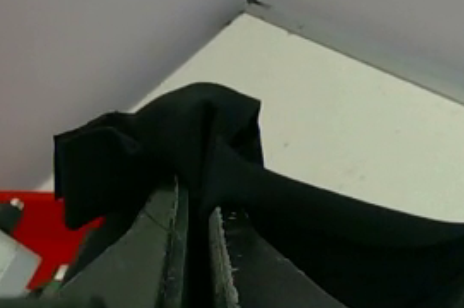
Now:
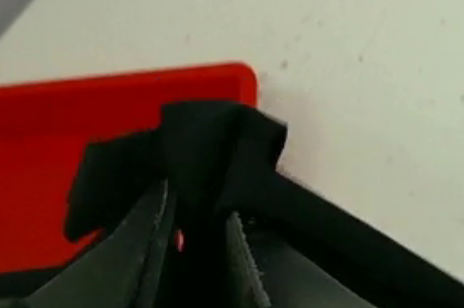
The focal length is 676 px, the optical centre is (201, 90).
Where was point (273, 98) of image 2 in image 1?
hidden
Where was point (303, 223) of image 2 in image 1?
on the gripper
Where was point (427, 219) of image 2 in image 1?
out of view
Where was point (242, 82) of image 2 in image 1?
hidden
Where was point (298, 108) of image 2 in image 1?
hidden
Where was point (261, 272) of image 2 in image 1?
on the gripper
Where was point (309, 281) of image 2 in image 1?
on the gripper
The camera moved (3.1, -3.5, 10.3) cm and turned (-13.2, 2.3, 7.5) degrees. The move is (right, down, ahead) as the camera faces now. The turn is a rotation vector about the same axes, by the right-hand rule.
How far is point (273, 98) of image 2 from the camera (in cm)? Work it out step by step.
Match in image 1: hidden, so can't triangulate
Depth by eye ≈ 62.2 cm
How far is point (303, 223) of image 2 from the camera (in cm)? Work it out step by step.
Match in image 1: it moves with the camera, so can't triangulate
Depth by eye ≈ 11.1 cm
